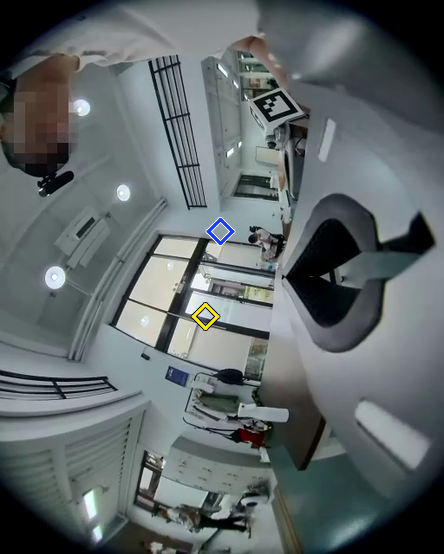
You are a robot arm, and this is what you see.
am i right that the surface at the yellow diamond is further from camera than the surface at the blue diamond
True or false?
False.
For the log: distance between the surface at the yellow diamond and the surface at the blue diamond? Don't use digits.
Eight feet.
